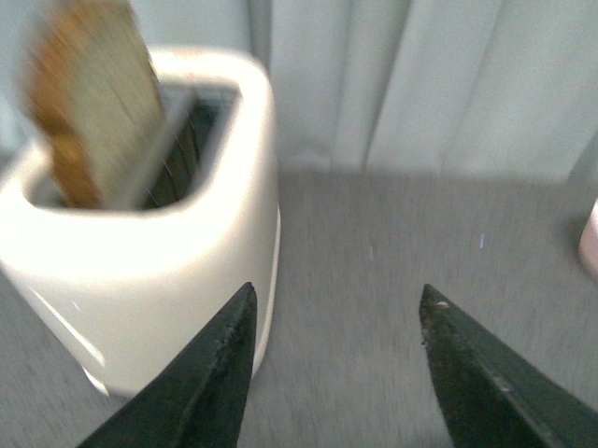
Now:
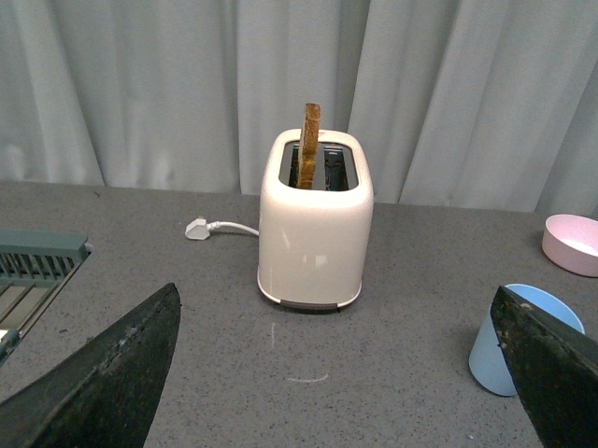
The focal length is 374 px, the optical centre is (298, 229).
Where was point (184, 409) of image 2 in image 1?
out of view
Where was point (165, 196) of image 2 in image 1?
hidden
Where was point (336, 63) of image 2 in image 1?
out of view
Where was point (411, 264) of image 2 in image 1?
[366, 285]
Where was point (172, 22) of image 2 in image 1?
out of view
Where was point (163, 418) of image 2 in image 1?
out of view
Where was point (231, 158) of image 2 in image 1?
hidden
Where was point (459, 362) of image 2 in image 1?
out of view
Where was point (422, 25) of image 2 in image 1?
out of view
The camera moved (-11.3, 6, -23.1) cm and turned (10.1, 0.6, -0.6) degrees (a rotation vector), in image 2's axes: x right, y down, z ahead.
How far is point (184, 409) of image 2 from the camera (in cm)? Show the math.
Match in image 1: out of view, so can't triangulate
Depth by eye ≈ 36.1 cm
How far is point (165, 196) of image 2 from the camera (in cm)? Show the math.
Match in image 1: hidden, so can't triangulate
Depth by eye ≈ 71.1 cm
